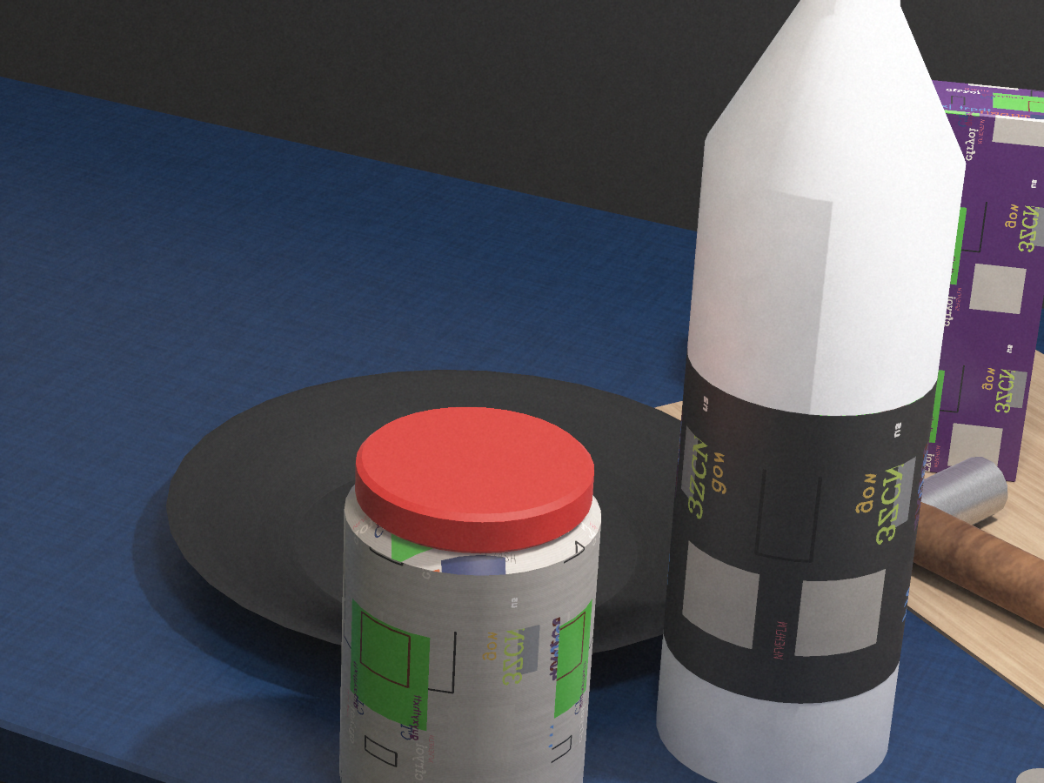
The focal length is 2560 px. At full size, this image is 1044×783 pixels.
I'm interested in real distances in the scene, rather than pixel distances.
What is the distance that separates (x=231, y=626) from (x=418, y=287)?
34.2cm

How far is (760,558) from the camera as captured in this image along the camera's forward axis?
0.89m

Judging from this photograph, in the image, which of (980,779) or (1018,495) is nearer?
(980,779)

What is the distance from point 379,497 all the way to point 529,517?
0.165 ft

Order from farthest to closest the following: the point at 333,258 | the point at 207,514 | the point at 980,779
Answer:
the point at 333,258
the point at 207,514
the point at 980,779

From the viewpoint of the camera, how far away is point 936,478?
3.591ft

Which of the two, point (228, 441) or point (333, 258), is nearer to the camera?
point (228, 441)

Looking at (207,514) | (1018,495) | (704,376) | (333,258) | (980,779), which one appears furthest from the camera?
(333,258)

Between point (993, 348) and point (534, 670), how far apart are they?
35.2cm

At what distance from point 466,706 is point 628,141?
72.7 centimetres

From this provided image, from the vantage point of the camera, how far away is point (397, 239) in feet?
4.50

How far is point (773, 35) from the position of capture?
1.47m

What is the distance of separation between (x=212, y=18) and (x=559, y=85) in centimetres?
24.3

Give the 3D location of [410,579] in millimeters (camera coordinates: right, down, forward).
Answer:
(-37, 62, 841)

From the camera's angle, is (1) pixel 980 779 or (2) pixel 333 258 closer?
(1) pixel 980 779

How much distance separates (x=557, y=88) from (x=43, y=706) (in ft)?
2.25

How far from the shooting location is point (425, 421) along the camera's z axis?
0.89 metres

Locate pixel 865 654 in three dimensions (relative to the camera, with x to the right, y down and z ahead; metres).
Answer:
(0.122, 0.094, 0.910)

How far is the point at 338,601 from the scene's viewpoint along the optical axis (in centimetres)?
102.7

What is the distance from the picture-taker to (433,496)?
2.757 feet

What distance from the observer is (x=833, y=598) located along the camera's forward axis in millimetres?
892

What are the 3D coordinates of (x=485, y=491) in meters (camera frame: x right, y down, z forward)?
(-0.012, 0.033, 0.845)

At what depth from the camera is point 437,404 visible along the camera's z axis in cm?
116.1
